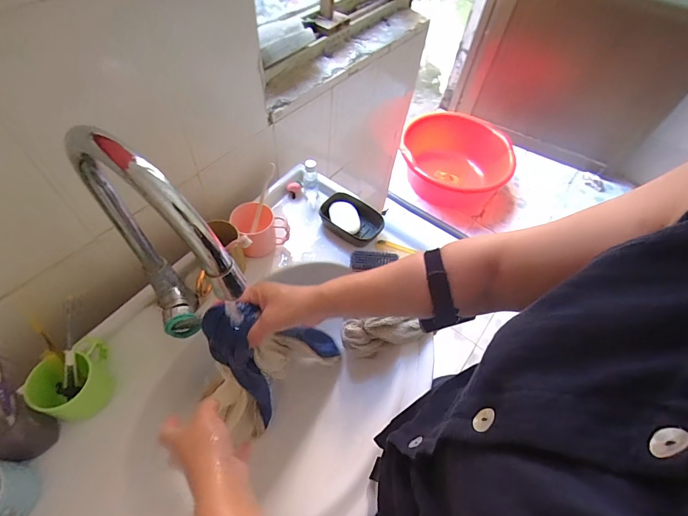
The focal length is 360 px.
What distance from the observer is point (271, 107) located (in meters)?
0.764

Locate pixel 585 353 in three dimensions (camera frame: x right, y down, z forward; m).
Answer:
(0.128, 0.051, 0.191)

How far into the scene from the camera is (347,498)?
0.507m

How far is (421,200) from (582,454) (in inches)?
69.42

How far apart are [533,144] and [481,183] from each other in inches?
16.64

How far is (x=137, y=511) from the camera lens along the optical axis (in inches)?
19.76

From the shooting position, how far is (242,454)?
0.620 meters

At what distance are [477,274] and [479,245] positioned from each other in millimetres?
33

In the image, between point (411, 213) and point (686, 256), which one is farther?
point (411, 213)

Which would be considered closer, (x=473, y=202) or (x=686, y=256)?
(x=686, y=256)

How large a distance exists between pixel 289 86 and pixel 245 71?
0.729 feet

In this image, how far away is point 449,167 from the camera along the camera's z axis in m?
2.004

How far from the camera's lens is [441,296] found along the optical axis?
1.490ft

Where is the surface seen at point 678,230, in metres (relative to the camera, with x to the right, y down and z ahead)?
(0.168, -0.014, 0.181)

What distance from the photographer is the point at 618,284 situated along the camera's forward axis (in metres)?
0.195

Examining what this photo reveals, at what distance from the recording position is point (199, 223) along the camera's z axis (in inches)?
11.70

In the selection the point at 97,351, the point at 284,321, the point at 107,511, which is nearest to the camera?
the point at 284,321

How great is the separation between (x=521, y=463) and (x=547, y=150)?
235.2 centimetres

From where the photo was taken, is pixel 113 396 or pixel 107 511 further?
pixel 113 396

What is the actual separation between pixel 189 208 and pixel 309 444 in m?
0.499

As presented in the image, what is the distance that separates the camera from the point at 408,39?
102.3cm

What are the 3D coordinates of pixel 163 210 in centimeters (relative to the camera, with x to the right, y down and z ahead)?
(-13.9, -3.7, 27.9)

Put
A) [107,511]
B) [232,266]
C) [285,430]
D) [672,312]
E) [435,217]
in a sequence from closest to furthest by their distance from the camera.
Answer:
[672,312] → [232,266] → [107,511] → [285,430] → [435,217]
